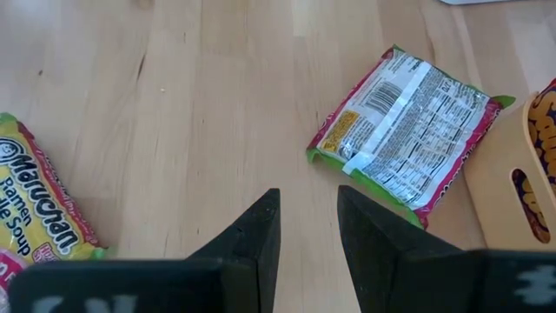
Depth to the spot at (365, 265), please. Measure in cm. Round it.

It's 7 cm away.

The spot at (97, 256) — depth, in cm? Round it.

The depth is 20 cm.

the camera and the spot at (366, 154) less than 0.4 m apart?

Yes.

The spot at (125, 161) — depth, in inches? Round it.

Its depth is about 9 in.

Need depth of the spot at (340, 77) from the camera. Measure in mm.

Looks like 272 mm.

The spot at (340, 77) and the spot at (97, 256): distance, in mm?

~249 mm

